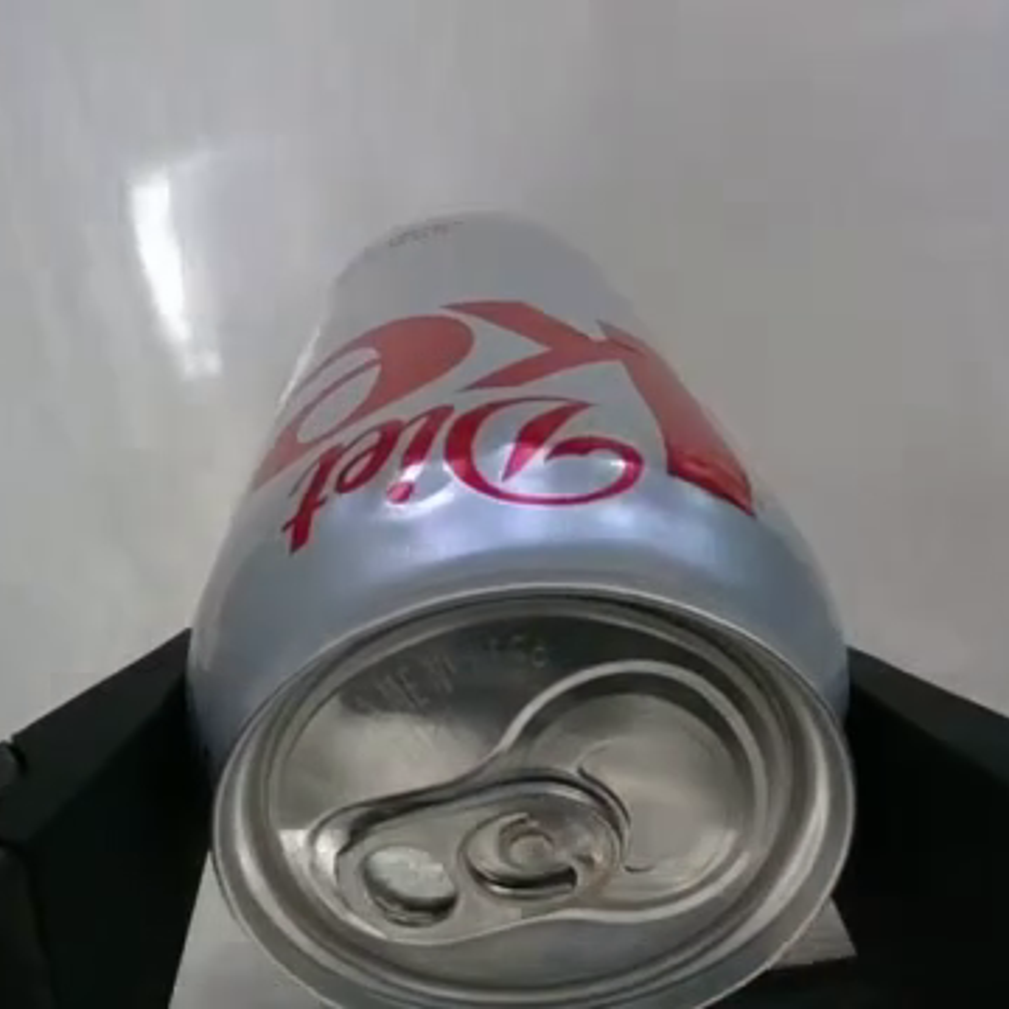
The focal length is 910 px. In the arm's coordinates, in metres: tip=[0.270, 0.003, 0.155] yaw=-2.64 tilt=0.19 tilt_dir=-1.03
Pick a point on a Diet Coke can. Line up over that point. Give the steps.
Diet Coke can: at (511, 674)
Going straight down, the gripper lands at: (501, 671)
Error right in the picture ≈ -0.002 m
Error up in the picture ≈ 0.009 m
Picture right, in the arm's axes = (cos(yaw), sin(yaw)) = (cos(-2.64), sin(-2.64)) = (-0.877, -0.481)
Picture up, in the arm's axes = (-sin(yaw), cos(yaw)) = (0.481, -0.877)
Move = error right * picture right + error up * picture up = -0.002 * (-0.877, -0.481) + 0.009 * (0.481, -0.877) = (0.006, -0.007) m
Goal = tip + move = (0.270, 0.003) + (0.006, -0.007) = (0.276, -0.004) m
Length of the move = sqrt(0.006^2 + (-0.007)^2) = 0.009 m
Lined up before moving (within 0.02 m)? 0.009 < 0.02, so yes
